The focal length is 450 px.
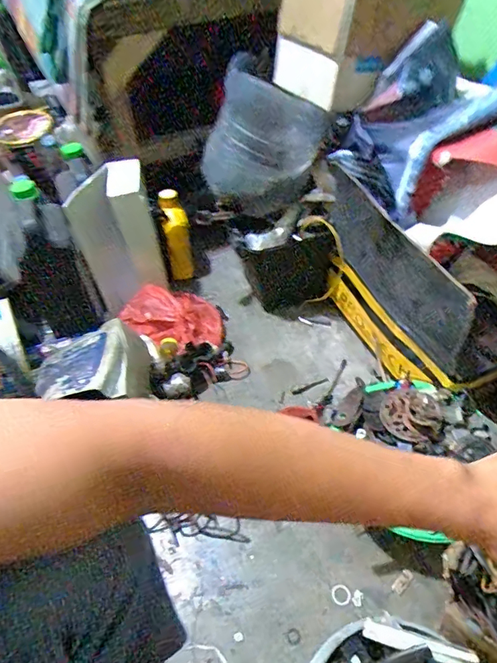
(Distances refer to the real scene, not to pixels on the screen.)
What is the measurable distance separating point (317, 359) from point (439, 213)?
41.4 cm

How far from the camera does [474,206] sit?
0.68m

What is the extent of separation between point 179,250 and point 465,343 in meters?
0.68

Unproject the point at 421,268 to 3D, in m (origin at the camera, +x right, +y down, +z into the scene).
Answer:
(0.315, -0.115, 0.819)

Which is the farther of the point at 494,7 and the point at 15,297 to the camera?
the point at 15,297

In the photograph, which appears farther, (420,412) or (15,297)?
(15,297)

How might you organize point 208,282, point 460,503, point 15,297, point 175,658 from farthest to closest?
point 208,282, point 15,297, point 175,658, point 460,503

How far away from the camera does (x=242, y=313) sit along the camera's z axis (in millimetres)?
1113

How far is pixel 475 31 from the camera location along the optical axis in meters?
0.84

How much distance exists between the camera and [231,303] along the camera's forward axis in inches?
45.26

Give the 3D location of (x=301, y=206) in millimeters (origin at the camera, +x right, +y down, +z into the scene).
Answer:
(118, -278, 1000)

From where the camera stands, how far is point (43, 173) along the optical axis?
1080 mm

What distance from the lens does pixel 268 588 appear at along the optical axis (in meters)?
0.69

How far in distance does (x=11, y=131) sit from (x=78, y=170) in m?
0.19

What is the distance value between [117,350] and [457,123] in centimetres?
66.4

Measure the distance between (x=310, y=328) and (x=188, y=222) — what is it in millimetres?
378

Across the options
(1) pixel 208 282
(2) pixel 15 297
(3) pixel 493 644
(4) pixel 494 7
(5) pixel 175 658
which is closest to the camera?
(3) pixel 493 644

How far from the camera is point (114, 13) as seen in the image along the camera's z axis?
32.73 inches

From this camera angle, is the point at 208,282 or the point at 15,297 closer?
the point at 15,297

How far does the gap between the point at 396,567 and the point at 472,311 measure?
1.458 feet

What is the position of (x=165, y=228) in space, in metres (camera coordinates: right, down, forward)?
(-0.197, -0.244, 1.061)

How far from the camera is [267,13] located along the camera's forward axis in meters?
0.93

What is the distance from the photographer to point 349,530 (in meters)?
0.75
